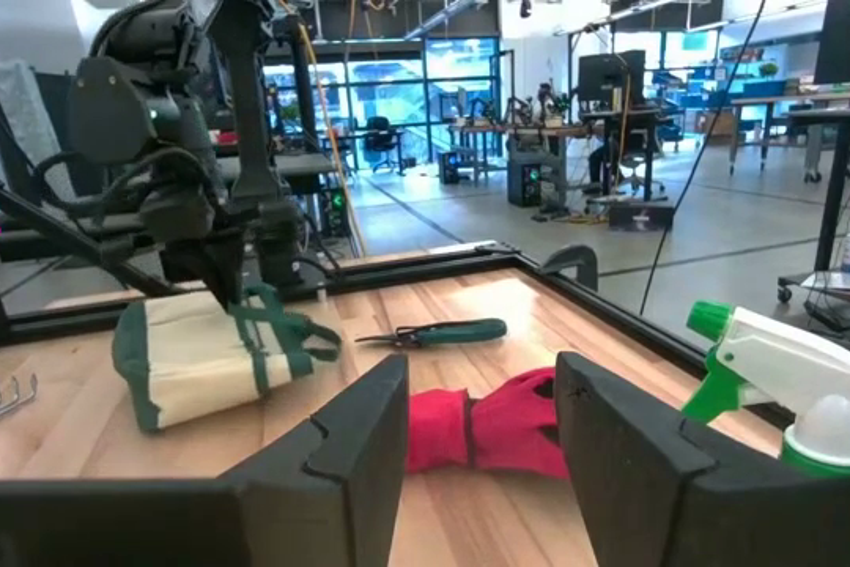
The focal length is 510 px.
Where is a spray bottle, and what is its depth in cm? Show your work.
Location: (779, 364)
Edge pixels: (782, 445), (831, 343)
Size in the image = √((831 - 782)² + (445 - 343)²) = 113 px
Real size ≈ 4.6 cm
Distance = focal length · real size / size in the image = 510 · 4.6 / 113 = 20.8 cm
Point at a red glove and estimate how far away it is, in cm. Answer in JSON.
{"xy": [502, 426], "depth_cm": 34.9}
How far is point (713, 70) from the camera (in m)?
5.27
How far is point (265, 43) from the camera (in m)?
0.66
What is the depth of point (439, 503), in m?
0.34
